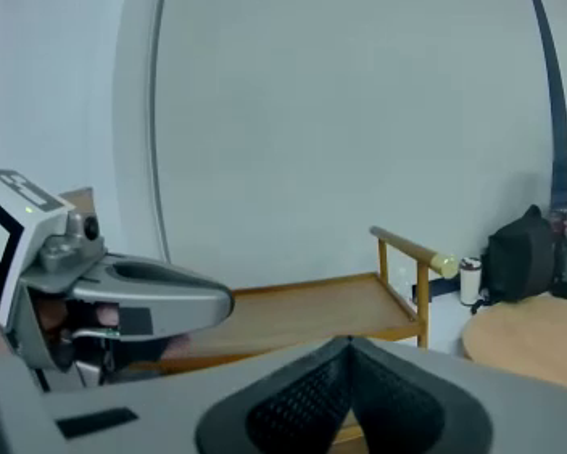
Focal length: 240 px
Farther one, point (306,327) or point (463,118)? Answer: point (463,118)
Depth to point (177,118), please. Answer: 779 mm
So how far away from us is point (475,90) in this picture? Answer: 691 mm
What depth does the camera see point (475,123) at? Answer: 718 mm
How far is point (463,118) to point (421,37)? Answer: 364 mm
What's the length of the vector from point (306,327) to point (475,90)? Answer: 1070 mm
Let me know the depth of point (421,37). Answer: 672 mm
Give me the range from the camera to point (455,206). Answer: 786 mm
